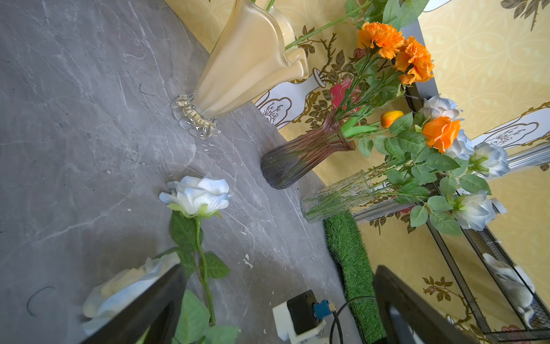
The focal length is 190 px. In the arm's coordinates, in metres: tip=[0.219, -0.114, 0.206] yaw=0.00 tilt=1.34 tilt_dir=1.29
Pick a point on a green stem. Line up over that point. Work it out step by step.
Green stem: pixel (197, 219)
Spot straight below the gripper: (123, 317)
Gap right in the picture ≈ 0.043 m
Gap up in the picture ≈ 0.115 m
Picture right, in the arm's axes = (cos(yaw), sin(yaw)) = (cos(0.00), sin(0.00)) = (1.000, 0.000)
Picture up, in the arm's axes = (-sin(yaw), cos(yaw)) = (0.000, 1.000)
Move = gap right × picture right + gap up × picture up = 0.043 × (1.000, 0.000) + 0.115 × (0.000, 1.000) = (0.043, 0.115) m
New position = tip + move = (0.219, -0.114) + (0.043, 0.115) = (0.262, 0.001) m
Length of the move = √(0.043² + 0.115²) = 0.123 m
Lined up before moving (within 0.02 m)? 0.123 ≥ 0.02, so no
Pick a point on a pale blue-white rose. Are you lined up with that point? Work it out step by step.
Pale blue-white rose: pixel (199, 196)
Spot straight below the gripper: (123, 317)
Gap right in the picture ≈ 0.020 m
Gap up in the picture ≈ 0.127 m
Picture right, in the arm's axes = (cos(yaw), sin(yaw)) = (cos(0.00), sin(0.00)) = (1.000, 0.000)
Picture up, in the arm's axes = (-sin(yaw), cos(yaw)) = (0.000, 1.000)
Move = gap right × picture right + gap up × picture up = 0.020 × (1.000, 0.000) + 0.127 × (0.000, 1.000) = (0.020, 0.127) m
New position = tip + move = (0.219, -0.114) + (0.020, 0.127) = (0.239, 0.013) m
Length of the move = √(0.020² + 0.127²) = 0.129 m
Lined up (within 0.02 m)? 0.129 ≥ 0.02, so no
